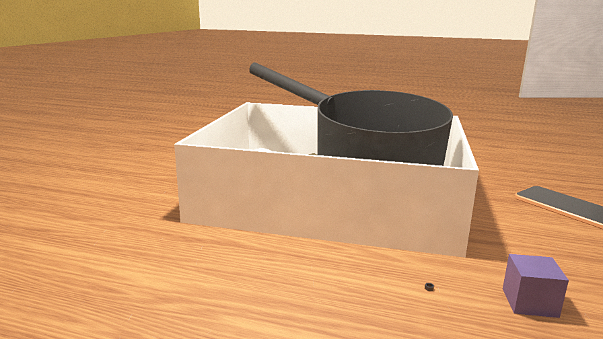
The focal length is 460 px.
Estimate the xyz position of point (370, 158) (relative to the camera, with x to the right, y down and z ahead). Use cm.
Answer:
(9.3, -1.5, 62.9)

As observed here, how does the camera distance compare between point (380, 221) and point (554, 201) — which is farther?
point (554, 201)

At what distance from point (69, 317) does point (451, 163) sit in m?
0.63

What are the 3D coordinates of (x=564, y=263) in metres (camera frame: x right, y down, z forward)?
(0.335, 0.119, 0.591)

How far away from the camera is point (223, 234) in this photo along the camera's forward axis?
0.65 m

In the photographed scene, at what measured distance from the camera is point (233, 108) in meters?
1.42

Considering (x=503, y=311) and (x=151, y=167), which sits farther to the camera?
(x=151, y=167)

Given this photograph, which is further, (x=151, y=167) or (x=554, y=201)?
(x=151, y=167)

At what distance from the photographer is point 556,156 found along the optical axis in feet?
3.33

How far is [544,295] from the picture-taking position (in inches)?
18.93

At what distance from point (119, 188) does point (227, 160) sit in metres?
0.28

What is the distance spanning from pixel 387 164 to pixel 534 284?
21.0cm

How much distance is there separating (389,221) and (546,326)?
0.21 m

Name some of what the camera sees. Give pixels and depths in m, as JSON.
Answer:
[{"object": "pot", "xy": [373, 117], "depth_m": 0.804}, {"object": "cube", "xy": [534, 285], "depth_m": 0.479}]

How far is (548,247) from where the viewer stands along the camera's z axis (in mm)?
629

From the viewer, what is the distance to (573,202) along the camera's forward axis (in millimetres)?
757

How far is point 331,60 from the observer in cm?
267.4

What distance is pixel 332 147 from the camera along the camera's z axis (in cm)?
66.2
